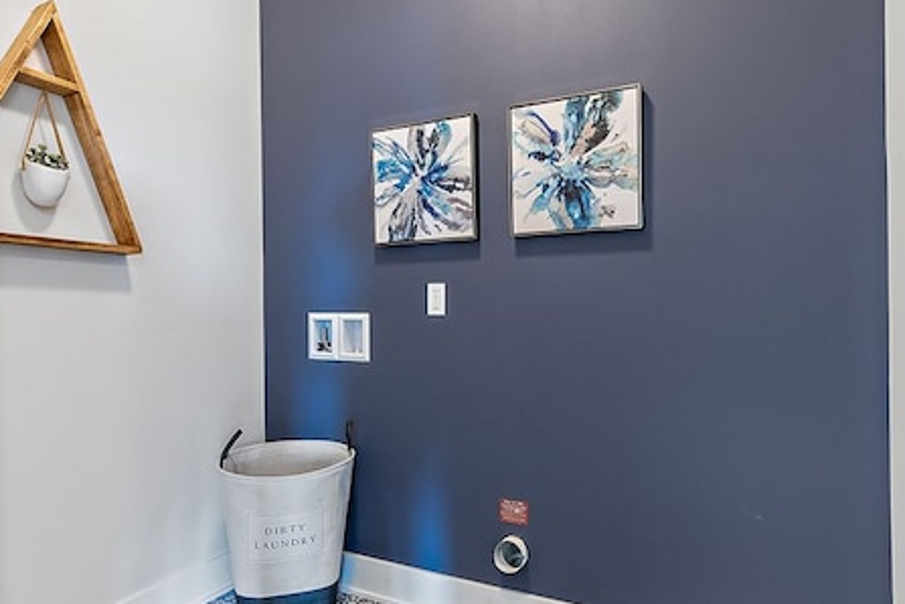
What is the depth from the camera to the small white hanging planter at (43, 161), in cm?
163.1
